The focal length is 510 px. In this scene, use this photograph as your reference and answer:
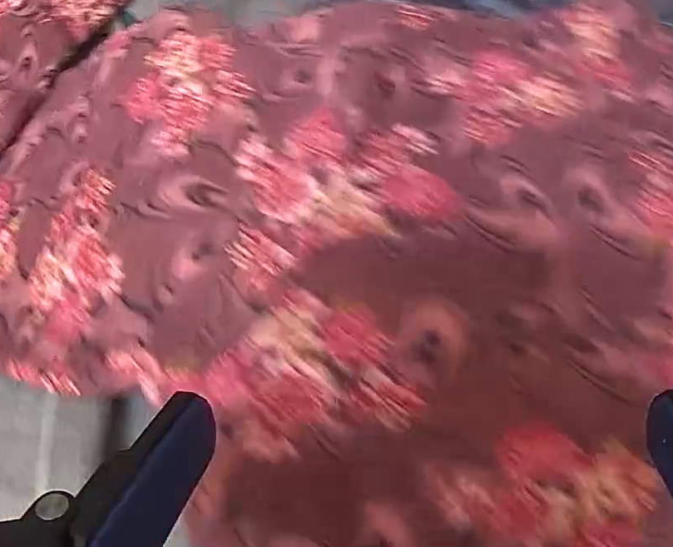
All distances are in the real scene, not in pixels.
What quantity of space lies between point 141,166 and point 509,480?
0.16 m

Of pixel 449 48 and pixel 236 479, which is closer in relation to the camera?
pixel 236 479

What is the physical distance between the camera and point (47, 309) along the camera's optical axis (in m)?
0.16

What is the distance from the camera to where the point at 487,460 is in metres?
0.13

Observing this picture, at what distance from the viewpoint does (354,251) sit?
0.16 meters

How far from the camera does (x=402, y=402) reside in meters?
0.14

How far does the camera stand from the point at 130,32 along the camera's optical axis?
8.09 inches

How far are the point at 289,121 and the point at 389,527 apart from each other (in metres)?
0.14

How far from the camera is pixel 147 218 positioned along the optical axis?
0.17m

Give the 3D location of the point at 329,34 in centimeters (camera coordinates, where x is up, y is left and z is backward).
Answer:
(10.1, 0.6, -20.3)

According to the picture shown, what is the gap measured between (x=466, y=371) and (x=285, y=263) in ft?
0.21

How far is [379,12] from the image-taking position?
20.8 centimetres

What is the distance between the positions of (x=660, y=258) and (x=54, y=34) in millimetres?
312

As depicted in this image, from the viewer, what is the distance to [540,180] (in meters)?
0.17

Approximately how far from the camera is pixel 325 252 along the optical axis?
0.522 ft

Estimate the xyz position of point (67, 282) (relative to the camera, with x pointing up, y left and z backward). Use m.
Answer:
(-0.004, 0.095, -0.163)

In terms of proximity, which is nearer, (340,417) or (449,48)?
(340,417)

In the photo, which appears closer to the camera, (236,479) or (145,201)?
(236,479)

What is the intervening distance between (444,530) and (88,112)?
0.20 metres

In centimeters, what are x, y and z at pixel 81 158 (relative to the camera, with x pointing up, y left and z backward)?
(4.3, 10.4, -18.4)

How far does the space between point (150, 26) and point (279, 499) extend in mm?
199
